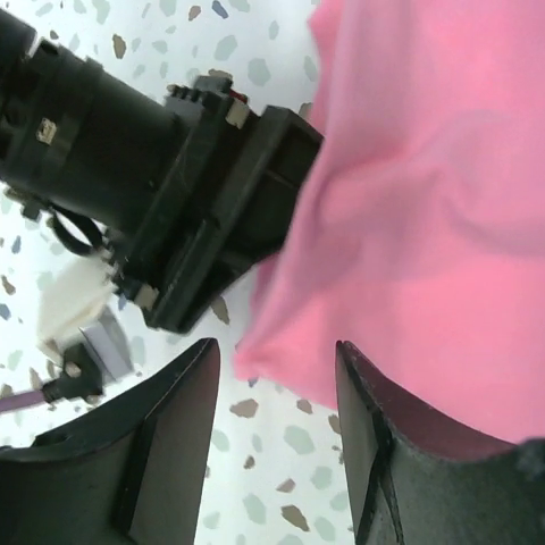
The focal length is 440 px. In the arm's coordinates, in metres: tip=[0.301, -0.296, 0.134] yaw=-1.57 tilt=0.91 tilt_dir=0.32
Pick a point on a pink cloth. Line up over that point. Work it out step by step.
Pink cloth: at (472, 237)
Where the gripper would land: (359, 320)
Error right in the image ≈ 0.063 m
Error up in the image ≈ 0.047 m
Image right, in the arm's axes = (cos(yaw), sin(yaw)) = (cos(-1.57), sin(-1.57)) = (0.001, -1.000)
Image up, in the arm's axes = (-sin(yaw), cos(yaw)) = (1.000, 0.001)
Move = error right × image right + error up × image up = 0.063 × (0.001, -1.000) + 0.047 × (1.000, 0.001) = (0.047, -0.063) m
Goal = tip + move = (0.301, -0.296) + (0.047, -0.063) = (0.348, -0.359) m
Distance to move = √(0.047² + (-0.063)²) = 0.079 m
Lined up before moving (within 0.02 m)? 0.079 ≥ 0.02, so no
